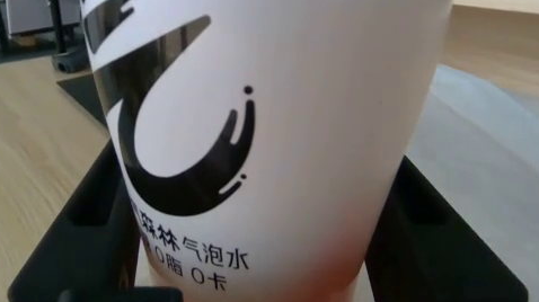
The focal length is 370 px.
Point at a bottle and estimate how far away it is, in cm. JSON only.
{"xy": [276, 106], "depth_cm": 5.9}
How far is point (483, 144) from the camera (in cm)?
14.3
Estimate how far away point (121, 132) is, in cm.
7.3
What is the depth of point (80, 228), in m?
0.08
